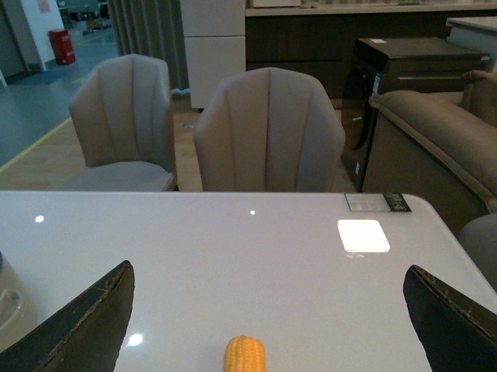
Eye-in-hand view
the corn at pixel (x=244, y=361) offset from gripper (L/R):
5 mm to the left.
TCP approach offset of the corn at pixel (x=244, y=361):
158 mm.
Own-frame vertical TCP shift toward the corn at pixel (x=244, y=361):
Down.
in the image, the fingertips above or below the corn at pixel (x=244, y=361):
Above.
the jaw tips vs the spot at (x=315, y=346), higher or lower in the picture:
Higher.
